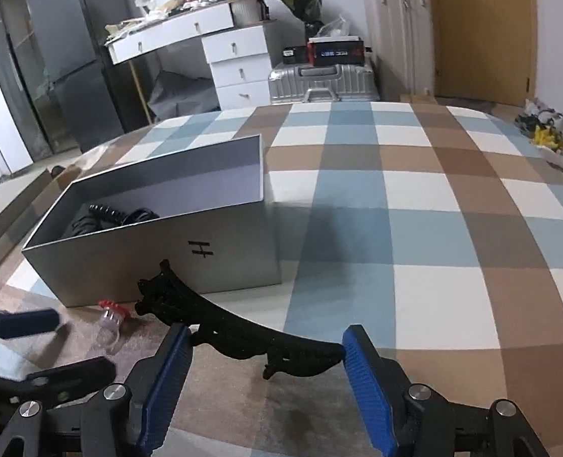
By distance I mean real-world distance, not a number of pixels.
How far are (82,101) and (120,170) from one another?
202.3 centimetres

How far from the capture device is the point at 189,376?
154mm

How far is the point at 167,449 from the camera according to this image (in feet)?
0.392

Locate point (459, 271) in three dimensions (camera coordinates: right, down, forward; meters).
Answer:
(0.120, 0.027, 0.183)

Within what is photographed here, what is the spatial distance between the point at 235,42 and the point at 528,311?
5.450ft

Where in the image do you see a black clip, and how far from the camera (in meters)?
(239, 332), 0.120 meters

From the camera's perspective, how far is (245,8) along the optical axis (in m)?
1.300

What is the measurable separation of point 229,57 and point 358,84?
0.702m

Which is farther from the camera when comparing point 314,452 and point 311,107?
point 311,107

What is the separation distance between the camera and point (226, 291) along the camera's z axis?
7.87 inches

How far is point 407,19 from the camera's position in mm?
1131

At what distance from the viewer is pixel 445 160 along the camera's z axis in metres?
0.297

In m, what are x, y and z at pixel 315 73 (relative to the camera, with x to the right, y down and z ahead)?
(0.153, -0.680, 1.233)

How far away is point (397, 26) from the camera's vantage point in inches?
45.93

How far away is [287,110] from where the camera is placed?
1.573 feet

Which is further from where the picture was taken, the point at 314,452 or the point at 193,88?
the point at 193,88

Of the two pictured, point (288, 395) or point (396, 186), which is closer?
point (288, 395)

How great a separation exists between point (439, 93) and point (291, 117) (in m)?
1.852
